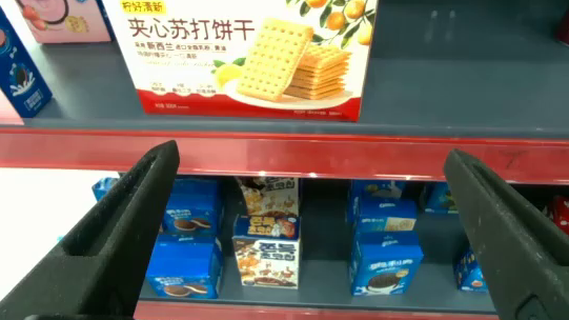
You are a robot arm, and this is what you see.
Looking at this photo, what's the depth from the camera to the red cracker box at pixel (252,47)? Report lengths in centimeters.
26.6cm, roughly.
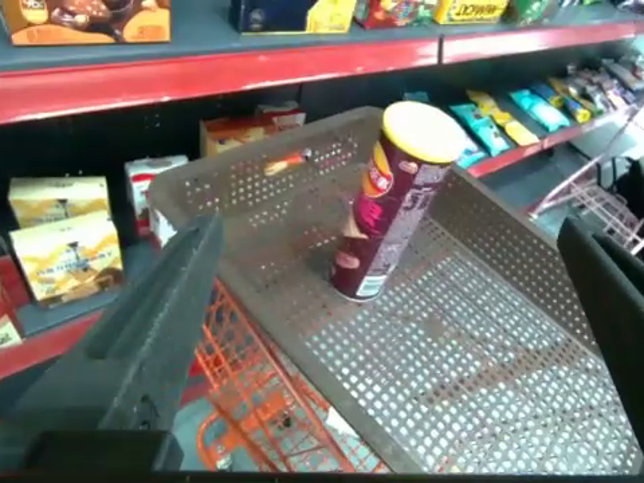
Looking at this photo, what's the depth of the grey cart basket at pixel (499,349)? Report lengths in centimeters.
49.1cm, roughly.
